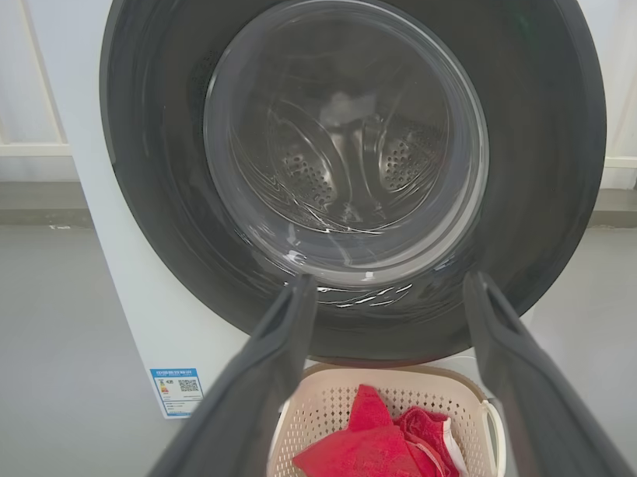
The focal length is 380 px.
[request] Find the door. Give the pixel, then the depth in m. It may not be in the frame, in which case answer n/a.
[reply] (x=553, y=146), 0.292 meters
[request] Are the camera and the basket at (x=328, y=376) separated by more than 0.35 meters? Answer yes or no. It may not be in the frame, in which case answer n/a.
[reply] Yes
[request] What depth does the camera see the surface at (x=344, y=47) at, in m?
[reply] 0.378
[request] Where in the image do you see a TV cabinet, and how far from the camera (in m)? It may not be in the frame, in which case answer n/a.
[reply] n/a
[request] Quick one: the surface at (x=159, y=286) nearer the lens than the surface at (x=4, y=153)? Answer yes or no.
[reply] Yes
